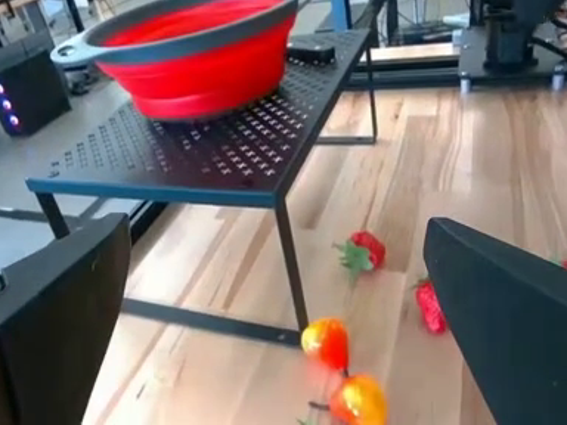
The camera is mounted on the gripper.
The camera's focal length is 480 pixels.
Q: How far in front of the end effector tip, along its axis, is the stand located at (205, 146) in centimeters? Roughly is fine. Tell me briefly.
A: The stand located at (205, 146): 25cm.
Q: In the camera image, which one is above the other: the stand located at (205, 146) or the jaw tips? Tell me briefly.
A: The stand located at (205, 146) appears above the jaw tips in the camera image.
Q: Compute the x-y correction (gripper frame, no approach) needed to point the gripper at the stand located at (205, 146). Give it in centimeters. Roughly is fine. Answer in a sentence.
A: You'd move 4cm to the left and 6cm down.
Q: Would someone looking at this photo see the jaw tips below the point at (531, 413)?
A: No.
